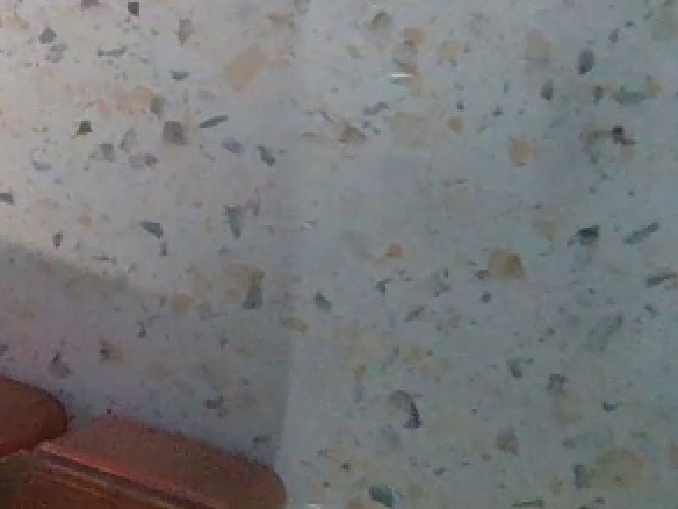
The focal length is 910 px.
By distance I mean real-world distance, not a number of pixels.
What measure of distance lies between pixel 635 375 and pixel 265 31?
55 mm

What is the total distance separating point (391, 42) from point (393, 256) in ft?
0.078

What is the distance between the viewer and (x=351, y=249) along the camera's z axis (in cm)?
10.5

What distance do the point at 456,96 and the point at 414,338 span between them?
1.07 inches

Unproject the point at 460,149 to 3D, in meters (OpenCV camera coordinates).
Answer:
(0.013, -0.011, 0.102)

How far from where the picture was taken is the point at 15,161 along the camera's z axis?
111mm

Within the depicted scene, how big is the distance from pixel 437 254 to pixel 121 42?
0.045m

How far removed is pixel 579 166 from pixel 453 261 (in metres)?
0.016

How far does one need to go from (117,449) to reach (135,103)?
0.041 meters

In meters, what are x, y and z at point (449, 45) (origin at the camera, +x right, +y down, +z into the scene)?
(0.012, -0.023, 0.101)

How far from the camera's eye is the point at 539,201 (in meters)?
0.101

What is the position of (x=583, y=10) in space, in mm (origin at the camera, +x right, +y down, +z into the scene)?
(25, -26, 99)

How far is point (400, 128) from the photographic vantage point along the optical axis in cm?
10.3

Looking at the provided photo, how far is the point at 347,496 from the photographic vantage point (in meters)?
0.107

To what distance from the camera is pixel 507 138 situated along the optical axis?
0.101 meters

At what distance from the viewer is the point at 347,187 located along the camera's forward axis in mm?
104

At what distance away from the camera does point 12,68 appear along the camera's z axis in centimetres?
11.0

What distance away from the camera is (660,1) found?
0.097 meters
